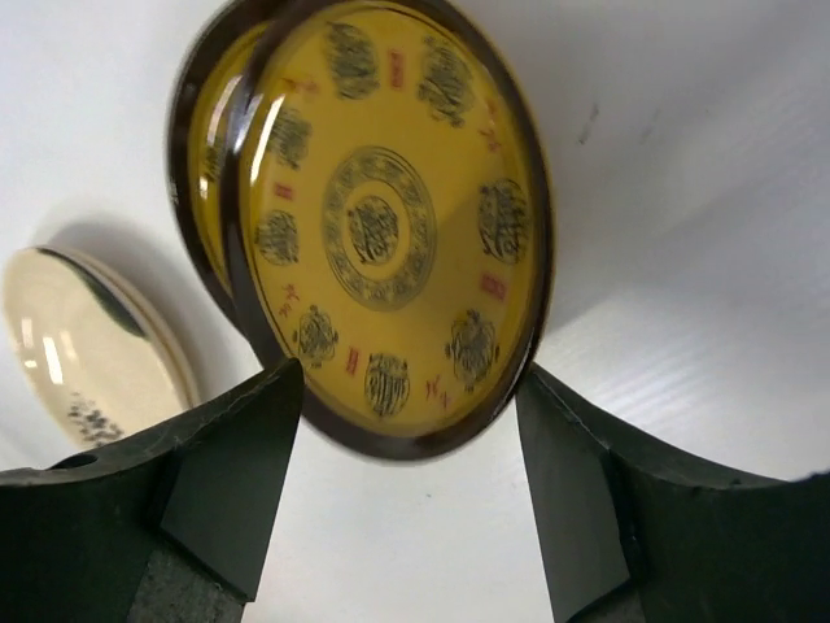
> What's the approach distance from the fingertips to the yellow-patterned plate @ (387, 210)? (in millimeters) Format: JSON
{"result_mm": 43}
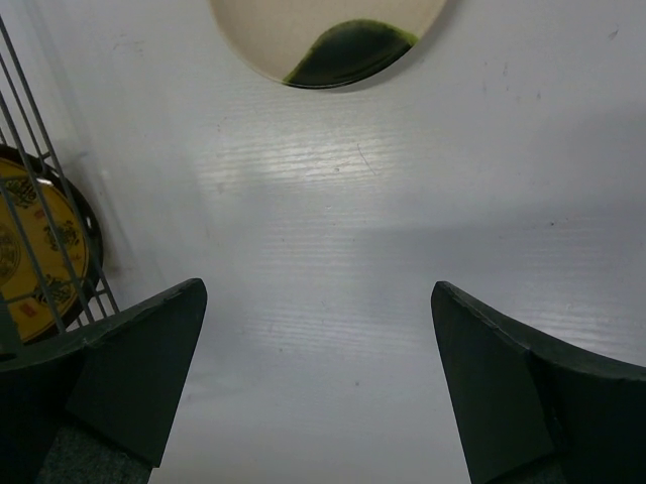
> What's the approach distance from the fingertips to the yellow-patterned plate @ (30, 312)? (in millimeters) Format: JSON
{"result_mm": 58}
